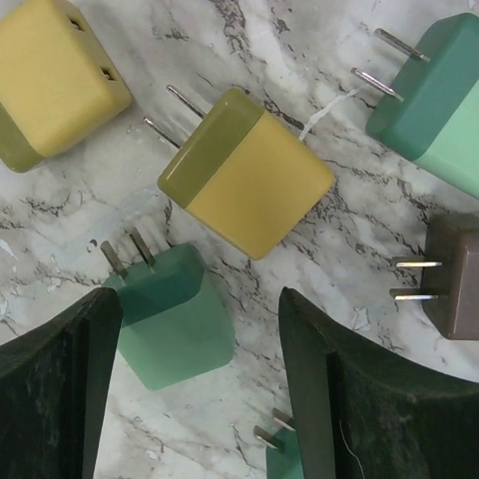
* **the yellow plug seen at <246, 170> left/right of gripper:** right
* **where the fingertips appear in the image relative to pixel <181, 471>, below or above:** above
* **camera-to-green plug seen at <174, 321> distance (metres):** 0.16
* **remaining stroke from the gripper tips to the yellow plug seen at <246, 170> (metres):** 0.02
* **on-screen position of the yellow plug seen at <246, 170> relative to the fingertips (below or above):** above
